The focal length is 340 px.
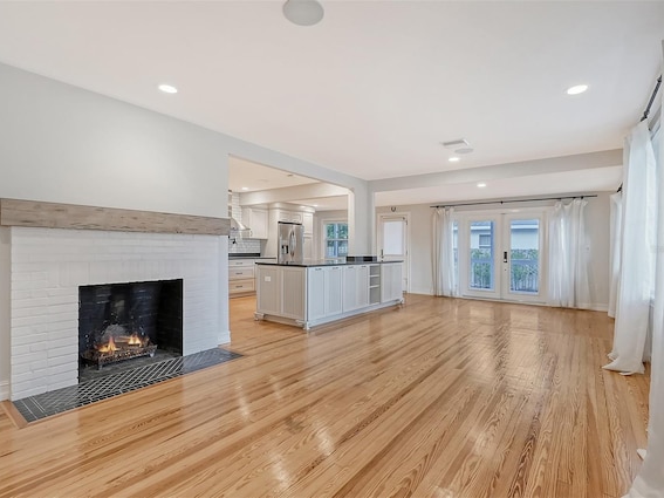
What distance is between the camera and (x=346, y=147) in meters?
4.73

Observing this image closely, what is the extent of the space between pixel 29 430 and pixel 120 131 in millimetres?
2514

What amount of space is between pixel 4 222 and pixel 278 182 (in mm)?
4896

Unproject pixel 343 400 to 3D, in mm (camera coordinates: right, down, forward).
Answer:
(89, 1177, 2671)

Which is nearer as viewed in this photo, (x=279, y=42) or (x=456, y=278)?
(x=279, y=42)

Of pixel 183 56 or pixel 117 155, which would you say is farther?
pixel 117 155

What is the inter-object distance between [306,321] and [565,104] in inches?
154

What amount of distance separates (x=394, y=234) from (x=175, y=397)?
788cm

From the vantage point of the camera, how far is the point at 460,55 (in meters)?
2.48

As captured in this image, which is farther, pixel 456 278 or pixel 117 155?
pixel 456 278

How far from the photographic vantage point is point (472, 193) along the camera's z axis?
7447 mm

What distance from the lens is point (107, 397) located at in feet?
8.51

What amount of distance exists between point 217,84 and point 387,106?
62.5 inches

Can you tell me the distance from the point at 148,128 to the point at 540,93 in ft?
12.2

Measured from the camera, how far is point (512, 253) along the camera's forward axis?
8008 millimetres

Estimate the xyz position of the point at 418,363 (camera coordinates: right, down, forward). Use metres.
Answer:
(0.89, 1.18, 3.56)

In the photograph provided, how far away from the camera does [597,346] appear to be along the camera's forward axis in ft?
14.5

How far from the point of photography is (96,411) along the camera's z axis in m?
2.38

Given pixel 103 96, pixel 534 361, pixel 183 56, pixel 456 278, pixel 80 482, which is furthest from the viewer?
pixel 456 278

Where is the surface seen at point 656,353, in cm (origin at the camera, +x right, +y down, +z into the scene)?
(170, 55, 188)

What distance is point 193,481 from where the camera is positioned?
1691 millimetres

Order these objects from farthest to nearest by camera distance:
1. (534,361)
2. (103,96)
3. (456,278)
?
(456,278) > (534,361) > (103,96)

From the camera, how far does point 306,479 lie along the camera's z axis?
1.73 metres
